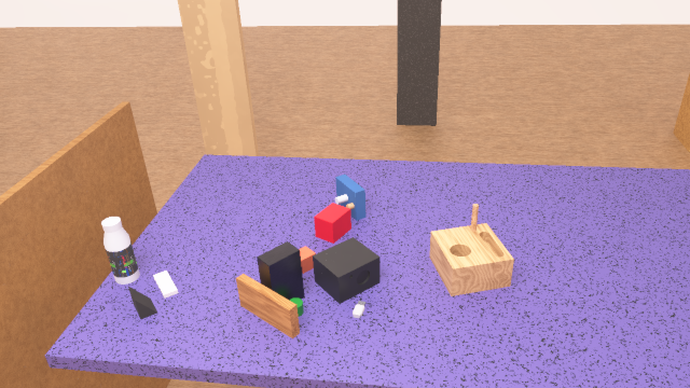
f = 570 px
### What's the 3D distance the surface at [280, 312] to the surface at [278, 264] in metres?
0.07

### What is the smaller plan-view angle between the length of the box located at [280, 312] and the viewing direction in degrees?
48

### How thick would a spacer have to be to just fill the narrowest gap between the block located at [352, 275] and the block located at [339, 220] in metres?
0.07

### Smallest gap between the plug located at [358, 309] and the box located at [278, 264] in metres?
0.09

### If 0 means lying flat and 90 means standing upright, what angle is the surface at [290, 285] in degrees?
90

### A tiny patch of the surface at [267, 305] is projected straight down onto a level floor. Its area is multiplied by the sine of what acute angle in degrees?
0

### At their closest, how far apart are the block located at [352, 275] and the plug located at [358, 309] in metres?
0.02

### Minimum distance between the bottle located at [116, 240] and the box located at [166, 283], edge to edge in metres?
0.03

